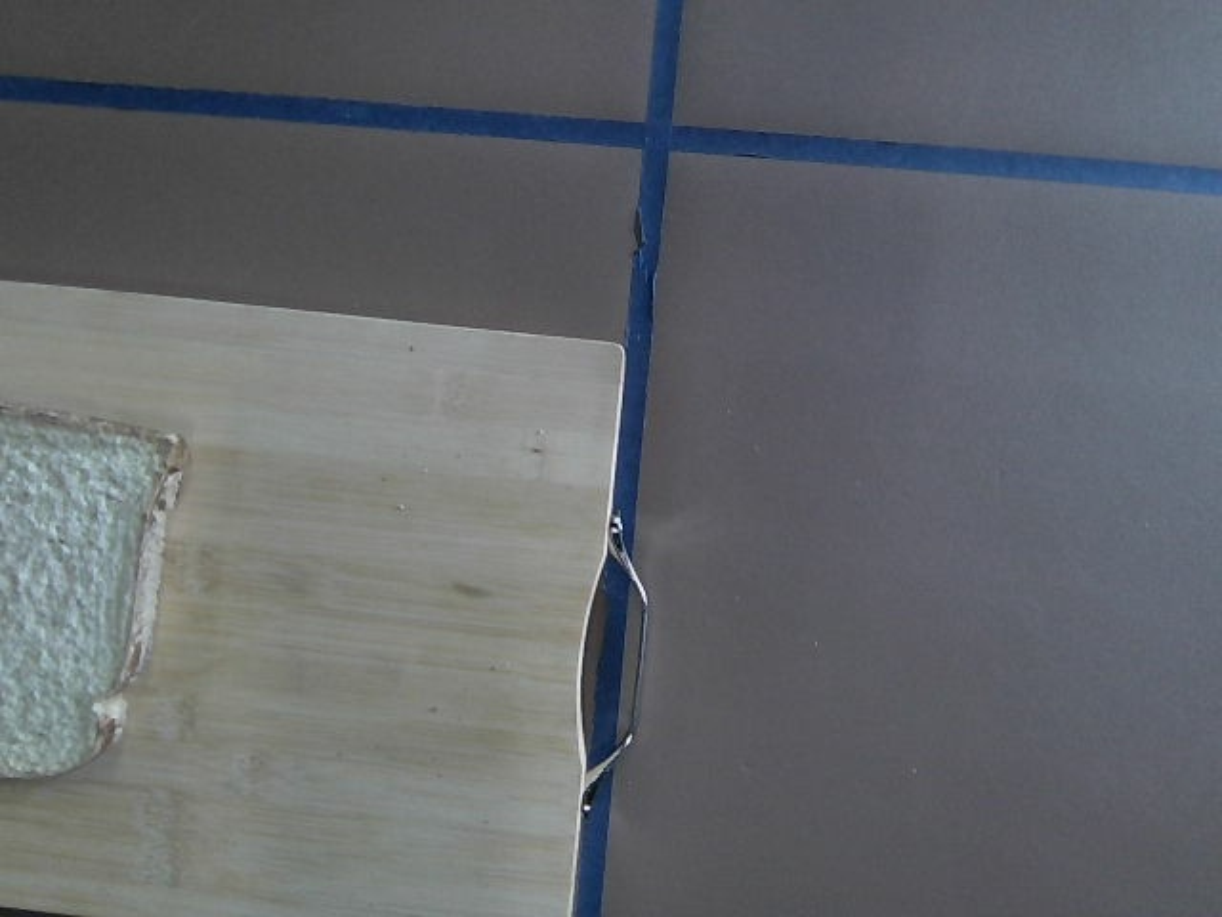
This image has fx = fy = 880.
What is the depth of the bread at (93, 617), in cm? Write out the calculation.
Real size ≈ 12.6 cm
Endpoints: (93, 421), (93, 757)
Size in the image = 757 - 421 = 336 px
Distance from the camera = focal length * real size / size in the image = 880 * 12.6 / 336 = 33.0 cm
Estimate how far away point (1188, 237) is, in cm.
34.7
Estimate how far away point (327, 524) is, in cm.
33.7
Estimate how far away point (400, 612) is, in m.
0.336
